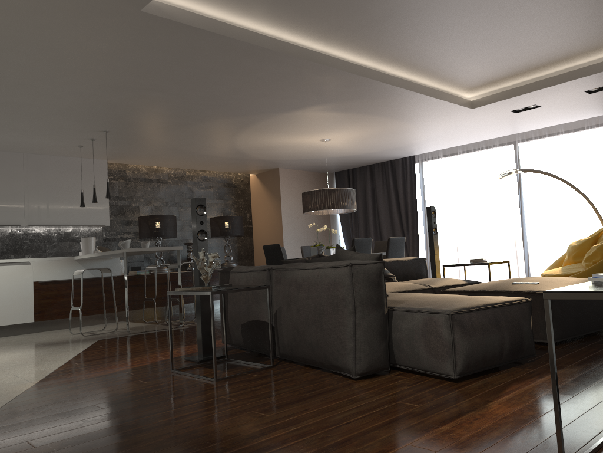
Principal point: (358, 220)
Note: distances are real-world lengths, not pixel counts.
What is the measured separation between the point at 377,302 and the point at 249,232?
24.9 ft

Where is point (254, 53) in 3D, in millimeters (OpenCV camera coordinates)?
(-891, -1429, 4429)

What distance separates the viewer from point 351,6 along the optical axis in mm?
4099

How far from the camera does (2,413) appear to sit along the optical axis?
281cm

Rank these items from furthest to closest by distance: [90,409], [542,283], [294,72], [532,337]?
[294,72] → [542,283] → [532,337] → [90,409]

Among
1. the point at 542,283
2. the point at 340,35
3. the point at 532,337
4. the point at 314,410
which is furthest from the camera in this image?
the point at 340,35

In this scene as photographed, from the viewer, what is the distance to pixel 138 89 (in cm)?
511

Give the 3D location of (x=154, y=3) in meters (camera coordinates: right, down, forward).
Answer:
(-1.43, -1.53, 3.65)

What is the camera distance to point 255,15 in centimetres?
415

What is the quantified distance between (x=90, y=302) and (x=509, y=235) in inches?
260

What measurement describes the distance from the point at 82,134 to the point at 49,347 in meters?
2.72

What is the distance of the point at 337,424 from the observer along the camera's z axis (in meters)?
2.23

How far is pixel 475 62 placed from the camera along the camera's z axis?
550cm

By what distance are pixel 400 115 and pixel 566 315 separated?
12.4 ft

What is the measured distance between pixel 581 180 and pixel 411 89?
379 cm

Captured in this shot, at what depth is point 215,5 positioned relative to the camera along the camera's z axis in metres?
3.93

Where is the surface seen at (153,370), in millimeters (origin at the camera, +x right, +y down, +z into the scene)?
(-1486, 1076, 3751)

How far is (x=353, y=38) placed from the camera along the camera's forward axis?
4705 mm

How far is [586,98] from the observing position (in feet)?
21.3

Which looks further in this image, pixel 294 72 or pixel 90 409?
pixel 294 72

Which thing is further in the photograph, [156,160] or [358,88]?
[156,160]

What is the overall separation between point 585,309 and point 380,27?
9.34ft

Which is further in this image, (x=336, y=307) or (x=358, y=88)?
(x=358, y=88)
